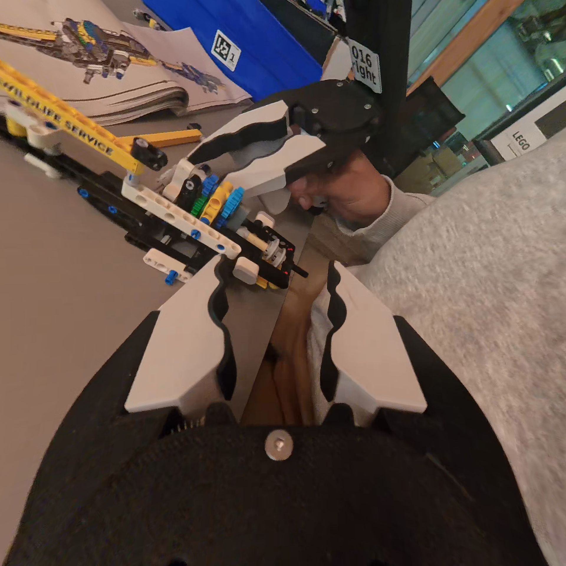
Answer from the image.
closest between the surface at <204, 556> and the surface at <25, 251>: surface at <204, 556>
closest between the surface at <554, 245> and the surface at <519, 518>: surface at <519, 518>
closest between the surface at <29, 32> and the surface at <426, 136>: surface at <29, 32>
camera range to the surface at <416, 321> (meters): 0.183
